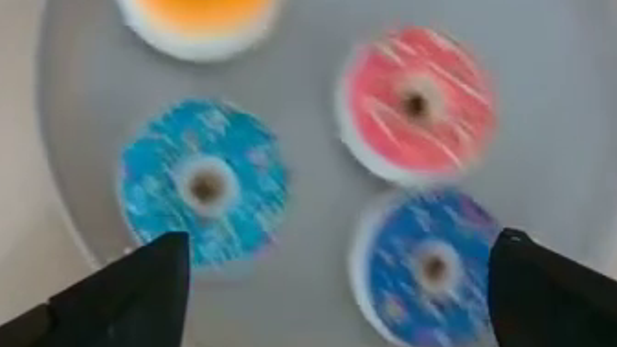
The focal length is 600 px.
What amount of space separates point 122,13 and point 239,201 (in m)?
0.07

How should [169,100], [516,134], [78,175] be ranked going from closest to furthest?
[78,175]
[169,100]
[516,134]

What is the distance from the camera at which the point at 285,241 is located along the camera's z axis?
175mm

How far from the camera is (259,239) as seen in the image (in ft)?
0.52

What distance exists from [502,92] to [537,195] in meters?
0.04

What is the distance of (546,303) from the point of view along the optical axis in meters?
0.09

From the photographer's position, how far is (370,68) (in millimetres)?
173

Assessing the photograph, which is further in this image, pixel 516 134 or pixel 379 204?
pixel 516 134

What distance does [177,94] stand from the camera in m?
0.18

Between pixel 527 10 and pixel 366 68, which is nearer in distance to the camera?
pixel 366 68

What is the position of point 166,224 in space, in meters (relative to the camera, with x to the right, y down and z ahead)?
(-0.037, 0.013, 0.154)

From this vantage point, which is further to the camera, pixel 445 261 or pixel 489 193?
pixel 489 193

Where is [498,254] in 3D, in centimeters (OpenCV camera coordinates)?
(3.3, 1.4, 10.5)

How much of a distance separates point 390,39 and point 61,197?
0.10 metres

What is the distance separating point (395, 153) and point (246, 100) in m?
0.05

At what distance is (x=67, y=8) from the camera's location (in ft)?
0.52

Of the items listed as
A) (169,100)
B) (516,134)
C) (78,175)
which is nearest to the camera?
(78,175)

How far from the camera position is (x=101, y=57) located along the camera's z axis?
0.16m

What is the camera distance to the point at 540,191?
7.76 inches

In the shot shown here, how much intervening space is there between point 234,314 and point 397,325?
45 mm

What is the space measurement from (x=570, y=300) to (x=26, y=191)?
144mm

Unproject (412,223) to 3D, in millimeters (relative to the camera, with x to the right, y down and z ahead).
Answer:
(30, 14, 172)

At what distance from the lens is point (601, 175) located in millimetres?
194
